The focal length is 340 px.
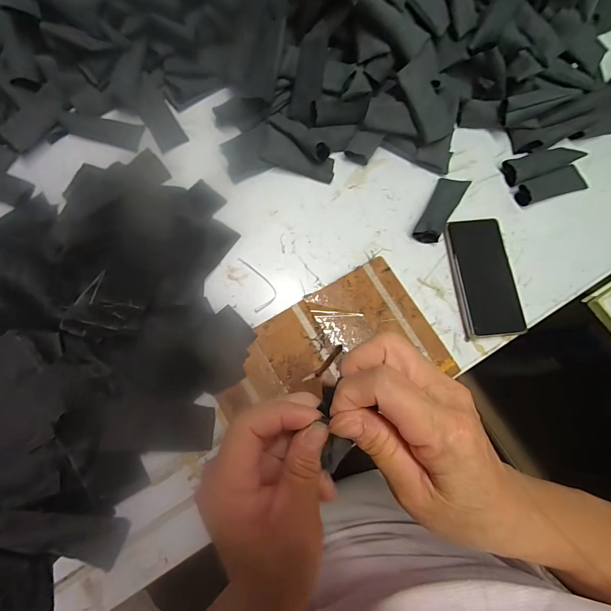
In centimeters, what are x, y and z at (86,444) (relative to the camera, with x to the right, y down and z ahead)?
(-23.4, 14.9, 35.1)

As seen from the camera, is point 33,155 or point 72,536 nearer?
point 72,536

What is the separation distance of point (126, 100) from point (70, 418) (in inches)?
17.07

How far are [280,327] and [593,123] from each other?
1.772 ft

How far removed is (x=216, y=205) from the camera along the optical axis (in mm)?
465

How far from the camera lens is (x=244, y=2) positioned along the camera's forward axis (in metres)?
0.455

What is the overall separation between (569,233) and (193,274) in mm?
519

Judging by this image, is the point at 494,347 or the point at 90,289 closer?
the point at 90,289

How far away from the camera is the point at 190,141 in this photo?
48.7cm

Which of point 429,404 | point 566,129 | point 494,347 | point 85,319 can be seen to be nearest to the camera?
point 429,404

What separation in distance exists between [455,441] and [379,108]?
444 millimetres

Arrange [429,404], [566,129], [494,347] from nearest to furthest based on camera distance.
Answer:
[429,404]
[494,347]
[566,129]

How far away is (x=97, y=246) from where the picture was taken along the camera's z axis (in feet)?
1.305

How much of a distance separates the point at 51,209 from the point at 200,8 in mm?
340

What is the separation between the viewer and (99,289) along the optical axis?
37.0cm

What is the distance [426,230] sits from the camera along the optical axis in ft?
1.477

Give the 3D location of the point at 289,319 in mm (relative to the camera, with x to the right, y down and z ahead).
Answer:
(-21, 18, 424)

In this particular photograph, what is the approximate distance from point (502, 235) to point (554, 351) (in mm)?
448

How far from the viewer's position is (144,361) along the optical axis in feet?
1.250

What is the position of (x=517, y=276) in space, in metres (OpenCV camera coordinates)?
(0.285, -0.038, 0.464)

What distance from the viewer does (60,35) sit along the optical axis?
16.54 inches

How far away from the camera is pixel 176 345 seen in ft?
1.295

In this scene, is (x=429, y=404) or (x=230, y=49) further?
(x=230, y=49)
